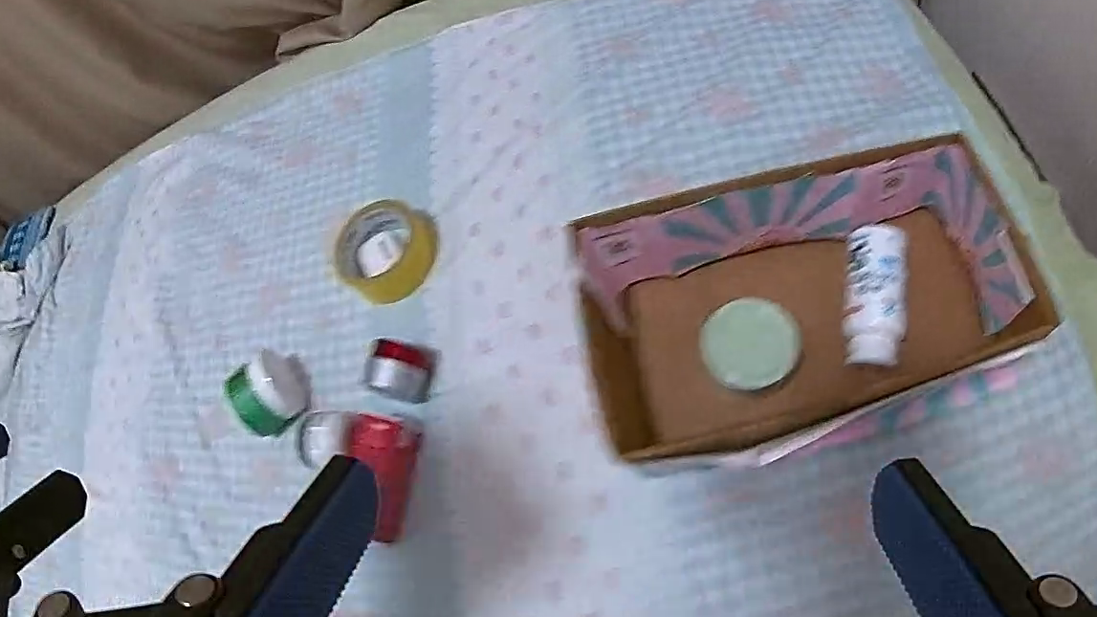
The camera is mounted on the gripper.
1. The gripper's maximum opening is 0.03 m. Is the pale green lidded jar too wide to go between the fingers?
yep
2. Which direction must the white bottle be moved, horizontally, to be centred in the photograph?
left
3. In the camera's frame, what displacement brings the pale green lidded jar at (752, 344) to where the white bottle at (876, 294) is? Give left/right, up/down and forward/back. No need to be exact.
0.10 m to the right, then 0.04 m up, then 0.00 m back
